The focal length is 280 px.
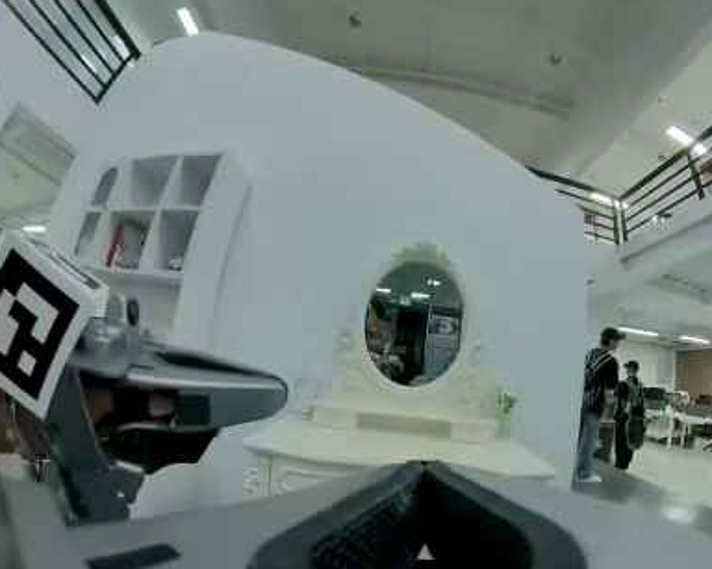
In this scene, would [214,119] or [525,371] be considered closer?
[525,371]

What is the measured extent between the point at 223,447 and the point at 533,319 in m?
1.593

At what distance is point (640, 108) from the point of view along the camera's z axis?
246.5cm

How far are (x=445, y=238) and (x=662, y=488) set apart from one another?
3.705 m

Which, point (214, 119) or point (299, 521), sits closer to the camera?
point (299, 521)

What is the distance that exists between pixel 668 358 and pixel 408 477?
7.618 metres

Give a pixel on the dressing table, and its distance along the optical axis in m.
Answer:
(394, 456), 0.751 m

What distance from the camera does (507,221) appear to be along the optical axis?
128.8 cm

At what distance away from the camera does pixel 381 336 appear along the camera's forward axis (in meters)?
1.227

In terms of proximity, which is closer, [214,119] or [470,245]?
[470,245]

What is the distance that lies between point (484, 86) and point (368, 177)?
4.741 metres

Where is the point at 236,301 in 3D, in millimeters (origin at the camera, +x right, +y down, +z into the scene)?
(-584, 72, 1362)

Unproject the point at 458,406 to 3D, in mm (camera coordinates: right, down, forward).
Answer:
(428, 526, 1057)

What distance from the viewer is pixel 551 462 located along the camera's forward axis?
3.085ft

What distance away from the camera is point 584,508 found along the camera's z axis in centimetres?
4.5

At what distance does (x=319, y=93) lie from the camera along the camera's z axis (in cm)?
165.9

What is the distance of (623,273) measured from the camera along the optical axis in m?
2.601

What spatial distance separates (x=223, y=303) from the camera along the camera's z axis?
1.371 metres
